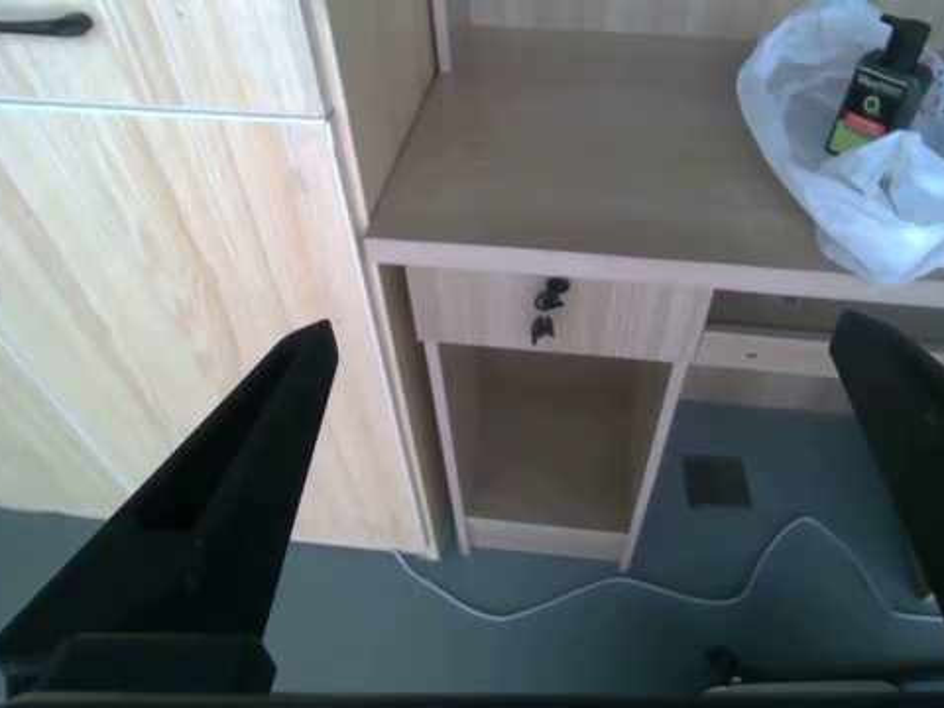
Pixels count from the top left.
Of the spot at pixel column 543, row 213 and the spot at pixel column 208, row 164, the spot at pixel column 208, row 164 is higher.
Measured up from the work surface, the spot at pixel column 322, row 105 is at 12 centimetres.
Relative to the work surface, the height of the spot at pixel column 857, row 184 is 6 centimetres.
